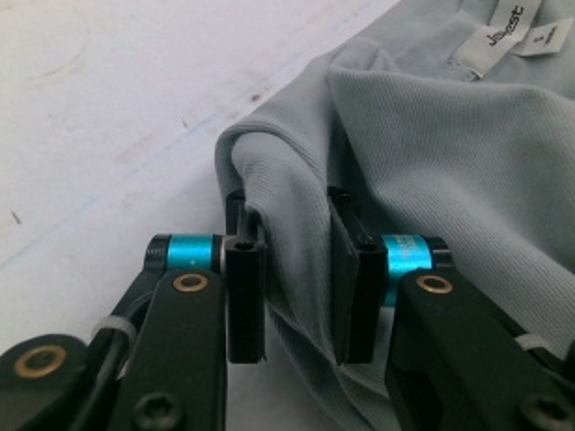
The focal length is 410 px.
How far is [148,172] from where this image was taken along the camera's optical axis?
13.9cm

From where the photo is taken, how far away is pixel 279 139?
0.108 m

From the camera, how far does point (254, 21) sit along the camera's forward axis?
180mm

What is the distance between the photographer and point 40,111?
0.483 ft

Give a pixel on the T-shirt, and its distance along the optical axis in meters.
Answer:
(463, 180), 0.123 meters

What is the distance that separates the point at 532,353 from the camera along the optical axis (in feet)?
0.217

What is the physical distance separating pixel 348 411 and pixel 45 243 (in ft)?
0.335

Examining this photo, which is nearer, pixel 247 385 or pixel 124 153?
pixel 247 385

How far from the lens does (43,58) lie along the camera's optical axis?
0.525 ft

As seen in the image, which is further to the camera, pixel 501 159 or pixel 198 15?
pixel 198 15

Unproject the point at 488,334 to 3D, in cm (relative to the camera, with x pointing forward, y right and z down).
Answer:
(6.3, 3.0, 1.8)

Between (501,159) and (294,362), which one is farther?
(501,159)

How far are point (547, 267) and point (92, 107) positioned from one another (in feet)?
0.507

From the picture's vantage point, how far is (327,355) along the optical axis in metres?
0.092

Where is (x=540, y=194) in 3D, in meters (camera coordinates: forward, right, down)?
(0.117, 0.069, -0.006)

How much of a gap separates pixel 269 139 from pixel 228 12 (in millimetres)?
107

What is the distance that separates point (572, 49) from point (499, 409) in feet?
0.651

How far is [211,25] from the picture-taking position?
177 mm
